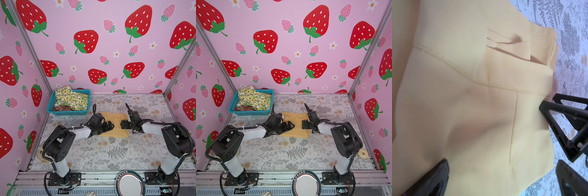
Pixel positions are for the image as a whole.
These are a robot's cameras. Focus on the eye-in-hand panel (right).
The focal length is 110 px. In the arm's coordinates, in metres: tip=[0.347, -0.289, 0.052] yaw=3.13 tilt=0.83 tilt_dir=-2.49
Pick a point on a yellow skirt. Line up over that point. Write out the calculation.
Yellow skirt: at (469, 110)
Going straight down, the gripper lands at: (484, 154)
Error right in the image ~ -0.016 m
Error up in the image ~ 0.044 m
Image right, in the arm's axes = (cos(yaw), sin(yaw)) = (cos(3.13), sin(3.13)) = (-1.000, 0.012)
Image up, in the arm's axes = (-sin(yaw), cos(yaw)) = (-0.012, -1.000)
Move = error right * image right + error up * image up = -0.016 * (-1.000, 0.012) + 0.044 * (-0.012, -1.000) = (0.015, -0.044) m
New position = tip + move = (0.347, -0.289) + (0.015, -0.044) = (0.362, -0.333) m
Distance to move = sqrt(0.015**2 + (-0.044)**2) = 0.046 m
Lined up already (within 0.02 m)? 0.046 >= 0.02, so no
